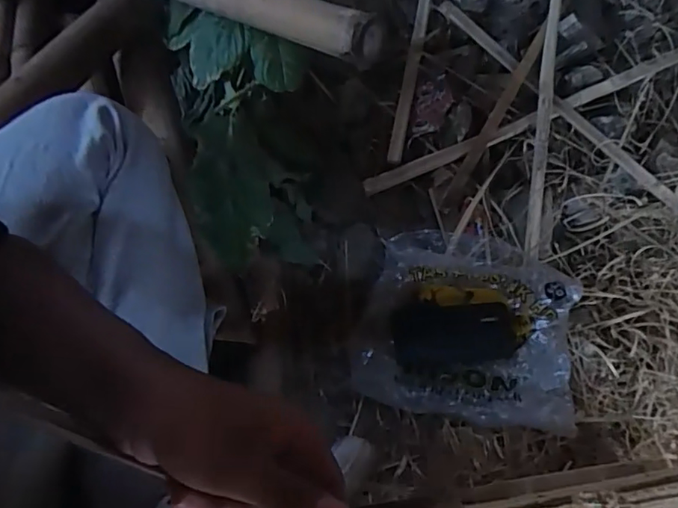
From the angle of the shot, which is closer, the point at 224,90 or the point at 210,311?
the point at 210,311

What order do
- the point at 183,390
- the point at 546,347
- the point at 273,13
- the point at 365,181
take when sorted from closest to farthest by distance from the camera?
the point at 183,390 → the point at 273,13 → the point at 546,347 → the point at 365,181

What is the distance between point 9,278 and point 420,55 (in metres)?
0.74

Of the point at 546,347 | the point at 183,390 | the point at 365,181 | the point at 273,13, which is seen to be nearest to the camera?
the point at 183,390

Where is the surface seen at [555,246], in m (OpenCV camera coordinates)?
(0.336, -0.012, 0.788)

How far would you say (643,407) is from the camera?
66.5cm

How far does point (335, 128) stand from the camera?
2.806 feet

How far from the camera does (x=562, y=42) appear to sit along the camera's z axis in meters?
0.91

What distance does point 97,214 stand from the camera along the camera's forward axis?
52.0 cm

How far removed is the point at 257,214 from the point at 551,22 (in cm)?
65.7

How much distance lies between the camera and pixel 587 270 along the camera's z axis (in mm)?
783

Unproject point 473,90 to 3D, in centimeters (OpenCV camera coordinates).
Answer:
(23.3, -28.2, 88.9)

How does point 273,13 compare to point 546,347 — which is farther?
point 546,347

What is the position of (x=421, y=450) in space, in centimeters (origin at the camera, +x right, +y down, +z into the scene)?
(10.6, 25.0, 66.2)

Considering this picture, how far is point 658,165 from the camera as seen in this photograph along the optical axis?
0.82 meters

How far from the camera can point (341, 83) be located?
87.6 cm

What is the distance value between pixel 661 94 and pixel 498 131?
1.067ft

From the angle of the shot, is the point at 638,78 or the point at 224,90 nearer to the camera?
the point at 224,90

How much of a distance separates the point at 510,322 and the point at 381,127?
38.2 centimetres

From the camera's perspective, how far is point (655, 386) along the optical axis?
26.59 inches

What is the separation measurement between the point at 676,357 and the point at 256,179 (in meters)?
0.62

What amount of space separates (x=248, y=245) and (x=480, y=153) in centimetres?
41.8

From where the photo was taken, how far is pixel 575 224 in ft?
2.70
